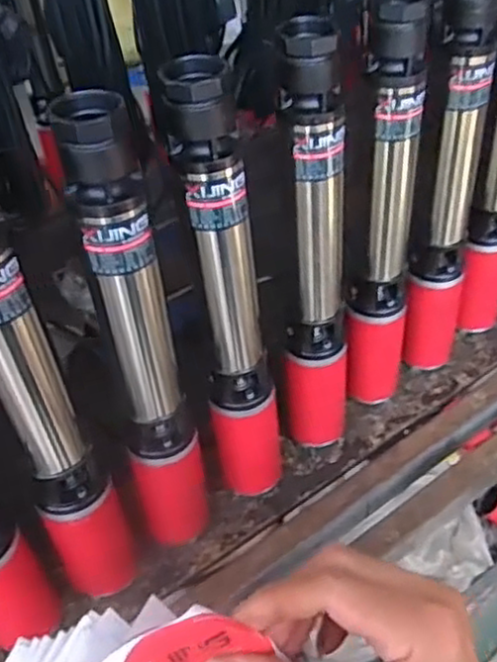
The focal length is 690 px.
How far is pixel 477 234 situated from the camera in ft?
3.045

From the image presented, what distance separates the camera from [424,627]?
25.9 centimetres

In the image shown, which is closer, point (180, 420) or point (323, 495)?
point (180, 420)

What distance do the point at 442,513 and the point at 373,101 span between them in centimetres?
49.6

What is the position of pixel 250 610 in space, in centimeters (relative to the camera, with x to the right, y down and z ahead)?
(0.1, 11.5, 28.3)

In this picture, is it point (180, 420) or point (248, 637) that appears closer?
point (248, 637)

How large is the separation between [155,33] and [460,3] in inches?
12.17

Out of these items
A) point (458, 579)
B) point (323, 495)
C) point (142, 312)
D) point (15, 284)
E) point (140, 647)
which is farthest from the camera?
point (458, 579)

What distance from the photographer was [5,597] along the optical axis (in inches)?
27.38

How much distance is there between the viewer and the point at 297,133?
0.626 m

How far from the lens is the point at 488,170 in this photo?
86.7 centimetres

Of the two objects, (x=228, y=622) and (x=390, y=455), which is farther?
(x=390, y=455)

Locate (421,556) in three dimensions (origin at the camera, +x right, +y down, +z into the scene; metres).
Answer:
(0.384, 0.501, 1.502)

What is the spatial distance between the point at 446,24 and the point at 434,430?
1.659ft

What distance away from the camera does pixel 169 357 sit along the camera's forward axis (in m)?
0.658

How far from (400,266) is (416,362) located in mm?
217

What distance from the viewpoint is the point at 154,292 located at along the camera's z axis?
0.606 m

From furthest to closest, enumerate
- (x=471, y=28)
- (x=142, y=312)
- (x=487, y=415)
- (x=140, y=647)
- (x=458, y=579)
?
1. (x=458, y=579)
2. (x=487, y=415)
3. (x=471, y=28)
4. (x=142, y=312)
5. (x=140, y=647)

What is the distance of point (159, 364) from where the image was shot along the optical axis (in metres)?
0.655

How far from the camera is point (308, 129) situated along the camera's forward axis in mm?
626

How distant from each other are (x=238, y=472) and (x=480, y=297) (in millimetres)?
464

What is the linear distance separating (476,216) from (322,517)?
44.5 cm

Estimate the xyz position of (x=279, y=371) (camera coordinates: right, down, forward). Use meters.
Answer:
(0.040, 0.051, 0.867)
